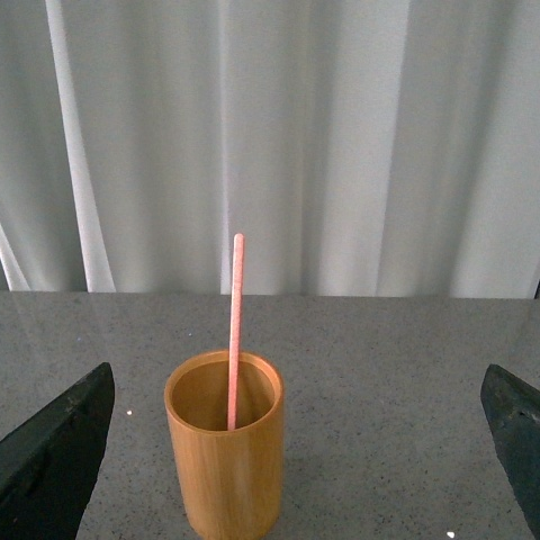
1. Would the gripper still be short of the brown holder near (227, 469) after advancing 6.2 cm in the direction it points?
Yes
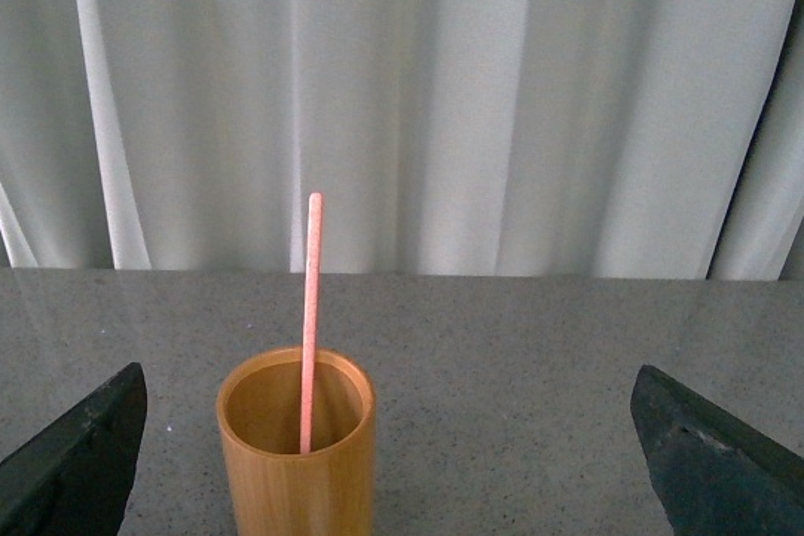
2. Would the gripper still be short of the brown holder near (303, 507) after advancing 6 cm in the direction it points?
Yes
